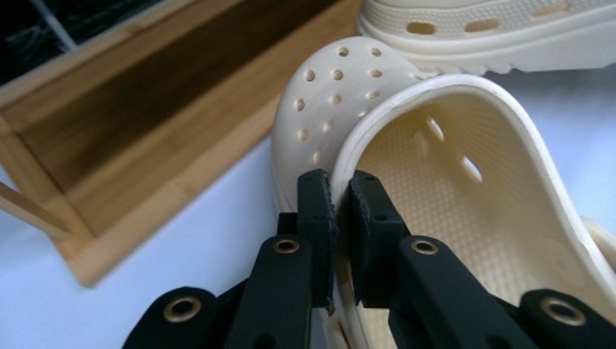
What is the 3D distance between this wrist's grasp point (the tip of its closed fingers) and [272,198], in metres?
0.107

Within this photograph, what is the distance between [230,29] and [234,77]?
7.7 cm

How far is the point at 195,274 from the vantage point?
0.625ft

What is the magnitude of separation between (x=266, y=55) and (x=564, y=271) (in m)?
0.267

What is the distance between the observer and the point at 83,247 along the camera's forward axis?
0.642 ft

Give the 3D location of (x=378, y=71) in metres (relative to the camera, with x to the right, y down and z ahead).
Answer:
(0.037, -0.054, 0.167)

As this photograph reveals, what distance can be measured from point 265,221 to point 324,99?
0.089 m

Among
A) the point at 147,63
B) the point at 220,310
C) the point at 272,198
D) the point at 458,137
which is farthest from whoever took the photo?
the point at 147,63

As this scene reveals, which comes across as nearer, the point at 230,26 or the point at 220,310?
the point at 220,310

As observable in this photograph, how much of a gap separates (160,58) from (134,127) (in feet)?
0.288

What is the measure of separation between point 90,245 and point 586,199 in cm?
31.5

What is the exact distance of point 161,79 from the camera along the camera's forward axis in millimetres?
285

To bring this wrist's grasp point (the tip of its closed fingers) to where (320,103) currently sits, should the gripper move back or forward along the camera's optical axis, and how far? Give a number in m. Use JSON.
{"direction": "forward", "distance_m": 0.052}

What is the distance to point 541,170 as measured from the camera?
116 mm

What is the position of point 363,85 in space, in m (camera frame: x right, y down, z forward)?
(0.029, -0.046, 0.162)

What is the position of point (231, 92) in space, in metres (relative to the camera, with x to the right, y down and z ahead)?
(-0.065, -0.070, 0.270)

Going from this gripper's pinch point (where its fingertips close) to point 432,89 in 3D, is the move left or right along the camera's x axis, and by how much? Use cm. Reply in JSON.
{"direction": "right", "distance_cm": 3.2}

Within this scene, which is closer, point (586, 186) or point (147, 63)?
point (586, 186)

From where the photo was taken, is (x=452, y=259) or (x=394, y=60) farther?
(x=394, y=60)

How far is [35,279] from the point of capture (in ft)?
0.641

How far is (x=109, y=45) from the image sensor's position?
32.0 cm

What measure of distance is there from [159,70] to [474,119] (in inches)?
10.70

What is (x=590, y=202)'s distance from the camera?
19.8 cm

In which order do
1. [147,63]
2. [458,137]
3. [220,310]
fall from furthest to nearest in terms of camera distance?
[147,63] → [458,137] → [220,310]

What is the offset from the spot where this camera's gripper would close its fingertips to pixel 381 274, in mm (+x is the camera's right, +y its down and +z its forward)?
(8, 17, -37)

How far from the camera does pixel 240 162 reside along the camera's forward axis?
233mm

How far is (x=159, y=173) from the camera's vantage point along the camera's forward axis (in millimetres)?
226
